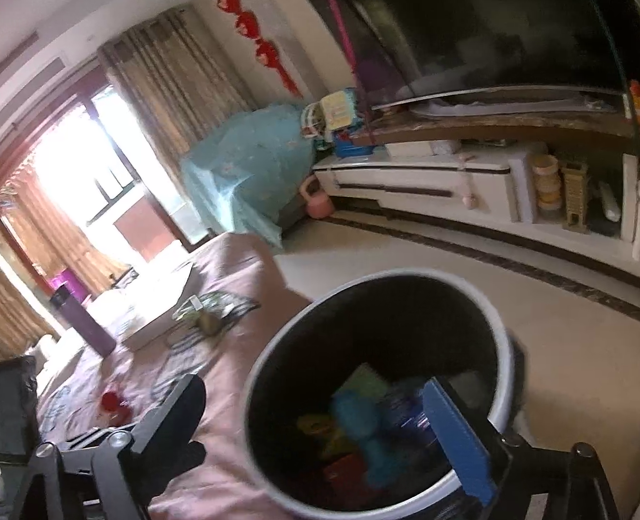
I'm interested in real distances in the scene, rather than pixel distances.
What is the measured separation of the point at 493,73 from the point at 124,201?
13.176 ft

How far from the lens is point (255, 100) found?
7.683 feet

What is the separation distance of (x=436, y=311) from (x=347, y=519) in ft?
0.57

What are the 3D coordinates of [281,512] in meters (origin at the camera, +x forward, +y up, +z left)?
(0.145, -0.168, 0.025)

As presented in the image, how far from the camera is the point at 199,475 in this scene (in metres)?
0.19

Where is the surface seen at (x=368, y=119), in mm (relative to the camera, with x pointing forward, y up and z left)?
(1279, 669, -228)

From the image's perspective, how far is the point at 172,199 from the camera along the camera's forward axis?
7.751ft

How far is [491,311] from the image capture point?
165mm

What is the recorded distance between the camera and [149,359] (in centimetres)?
40.5

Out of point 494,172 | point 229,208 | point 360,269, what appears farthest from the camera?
point 229,208

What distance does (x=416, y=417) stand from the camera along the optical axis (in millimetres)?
172

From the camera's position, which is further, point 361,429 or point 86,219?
point 86,219

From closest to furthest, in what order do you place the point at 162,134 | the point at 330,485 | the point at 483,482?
the point at 483,482
the point at 330,485
the point at 162,134

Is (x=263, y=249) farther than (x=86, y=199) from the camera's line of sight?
No

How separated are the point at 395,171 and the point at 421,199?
0.493 feet

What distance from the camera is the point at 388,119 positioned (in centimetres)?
117.5

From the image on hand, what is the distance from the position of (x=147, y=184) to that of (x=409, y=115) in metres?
2.19

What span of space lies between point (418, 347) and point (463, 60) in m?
1.00

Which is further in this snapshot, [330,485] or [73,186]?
[73,186]

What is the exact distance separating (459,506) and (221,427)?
0.20m

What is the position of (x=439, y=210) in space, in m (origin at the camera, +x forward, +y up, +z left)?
(1.061, 0.198, -0.455)

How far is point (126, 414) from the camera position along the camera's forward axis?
31.0 cm

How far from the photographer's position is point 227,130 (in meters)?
1.98
